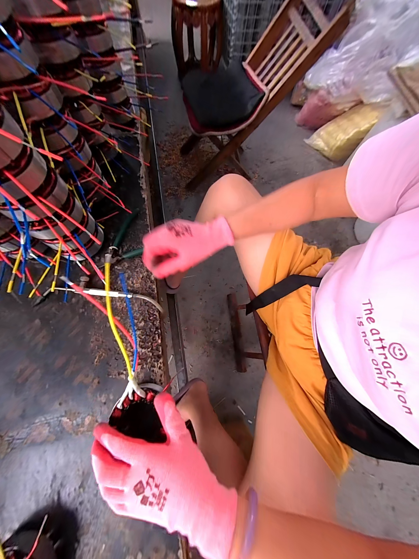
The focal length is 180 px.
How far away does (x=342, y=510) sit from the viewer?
0.686 m

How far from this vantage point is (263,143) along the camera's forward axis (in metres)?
1.185

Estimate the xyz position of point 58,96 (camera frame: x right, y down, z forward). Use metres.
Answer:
(-0.214, -0.259, 0.249)

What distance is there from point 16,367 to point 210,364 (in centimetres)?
65.6

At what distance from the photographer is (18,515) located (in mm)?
235

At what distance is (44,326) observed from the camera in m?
0.314

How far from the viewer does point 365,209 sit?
0.728 ft

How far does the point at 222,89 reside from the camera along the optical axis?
80.8cm

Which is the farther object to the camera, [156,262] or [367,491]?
[367,491]

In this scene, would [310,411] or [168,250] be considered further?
[310,411]

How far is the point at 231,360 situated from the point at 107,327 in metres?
0.647

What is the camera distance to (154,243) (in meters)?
0.281

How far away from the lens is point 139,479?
0.195 metres

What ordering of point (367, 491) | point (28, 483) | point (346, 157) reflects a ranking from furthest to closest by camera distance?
point (346, 157), point (367, 491), point (28, 483)

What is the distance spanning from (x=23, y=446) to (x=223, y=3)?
209.0 centimetres

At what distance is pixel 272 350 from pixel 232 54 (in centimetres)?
173.6

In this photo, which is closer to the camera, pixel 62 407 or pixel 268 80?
pixel 62 407

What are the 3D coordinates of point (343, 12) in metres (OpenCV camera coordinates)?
(0.403, -0.800, 0.529)

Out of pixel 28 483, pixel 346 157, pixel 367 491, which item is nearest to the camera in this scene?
pixel 28 483

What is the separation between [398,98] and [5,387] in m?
1.492

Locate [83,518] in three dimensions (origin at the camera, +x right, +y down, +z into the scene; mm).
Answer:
(-170, 321, 237)

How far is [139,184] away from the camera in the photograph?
16.48 inches

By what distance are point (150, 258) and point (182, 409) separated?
0.525 meters
